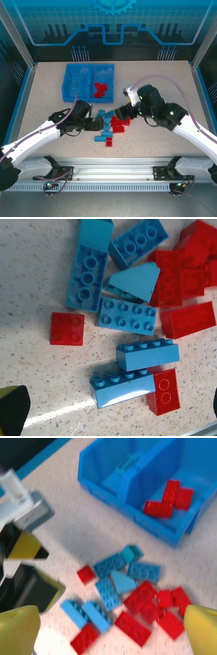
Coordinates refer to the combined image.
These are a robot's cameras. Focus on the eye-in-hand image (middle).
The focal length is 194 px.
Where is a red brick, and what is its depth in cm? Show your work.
Pixel: (163, 391)
Edge pixels: (159, 371), (165, 413)
Size in the image = √((165 - 159)² + (413 - 371)²) = 42 px
Physical size ≈ 4.9 cm
Depth = focal length · physical size / size in the image = 194 · 4.9 / 42 = 22.6 cm
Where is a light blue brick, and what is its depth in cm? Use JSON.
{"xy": [122, 388], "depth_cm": 19.3}
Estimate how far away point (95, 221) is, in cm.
18.4
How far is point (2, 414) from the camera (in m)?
0.07
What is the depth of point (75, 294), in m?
0.19
